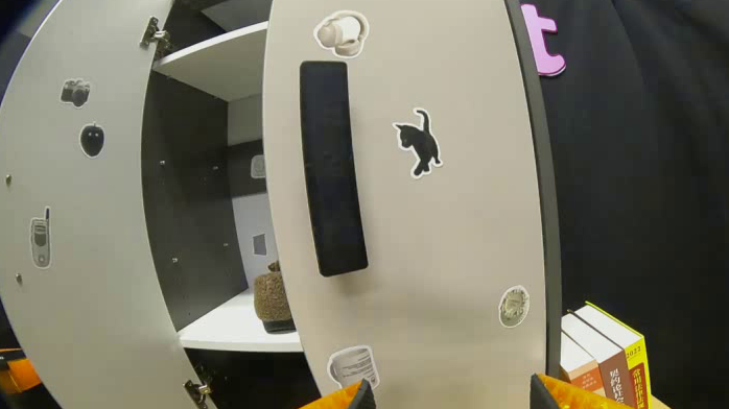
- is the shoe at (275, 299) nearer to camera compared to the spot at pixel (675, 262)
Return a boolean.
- True
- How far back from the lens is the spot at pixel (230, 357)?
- The spot at pixel (230, 357) sits about 54.0 cm away.
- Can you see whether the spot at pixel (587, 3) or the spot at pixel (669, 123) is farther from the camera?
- The spot at pixel (587, 3), it's more distant.
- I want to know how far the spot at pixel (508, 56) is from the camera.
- About 30.9 cm.
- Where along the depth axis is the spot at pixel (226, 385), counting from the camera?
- The spot at pixel (226, 385) sits about 49.2 cm away.
